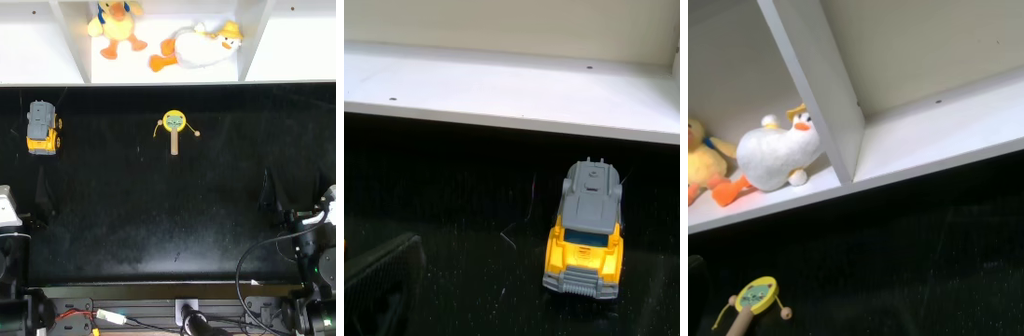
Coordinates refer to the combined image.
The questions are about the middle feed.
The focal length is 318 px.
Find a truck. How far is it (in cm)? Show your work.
Position in the image: (585, 232)
Edge pixels: (579, 293), (596, 162)
Size in pixels = √((596 − 579)² + (293 − 162)²) = 132 px
Actual size ≈ 10.5 cm
Depth = focal length × actual size / size in pixels = 318 × 10.5 / 132 = 25.3 cm
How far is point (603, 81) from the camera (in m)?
0.39
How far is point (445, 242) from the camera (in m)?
0.29
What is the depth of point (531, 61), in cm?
44.1
